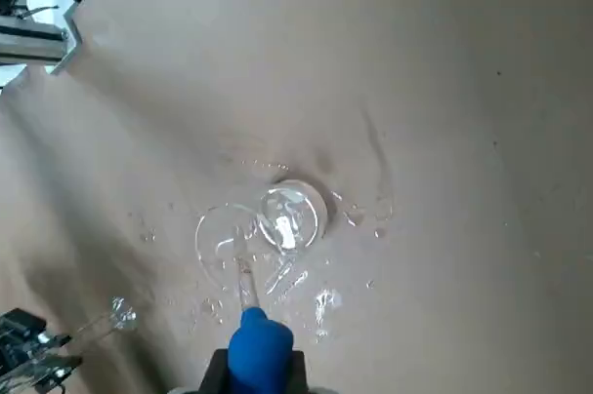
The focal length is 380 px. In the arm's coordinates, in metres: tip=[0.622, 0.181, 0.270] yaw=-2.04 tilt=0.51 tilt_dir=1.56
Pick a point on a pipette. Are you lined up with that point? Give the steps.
Pipette: pixel (261, 362)
Where the gripper would land: (393, 211)
Gap right in the picture ≈ 0.010 m (as if seen from straight overhead; perspective puts the point's pixel left of the landing spot)
Gap up in the picture ≈ 0.016 m (as if seen from straight overhead; perspective puts the point's pixel below the landing spot)
Picture right, in the arm's axes = (cos(yaw), sin(yaw)) = (cos(-2.04), sin(-2.04)) = (-0.452, -0.892)
Picture up, in the arm's axes = (-sin(yaw), cos(yaw)) = (0.892, -0.452)
Move = gap right × picture right + gap up × picture up = 0.010 × (-0.452, -0.892) + 0.016 × (0.892, -0.452) = (0.010, -0.016) m
Goal = tip + move = (0.622, 0.181) + (0.010, -0.016) = (0.632, 0.165) m
Length of the move = √(0.010² + (-0.016)²) = 0.019 m
Lined up (within 0.02 m)? 0.019 < 0.02, so yes
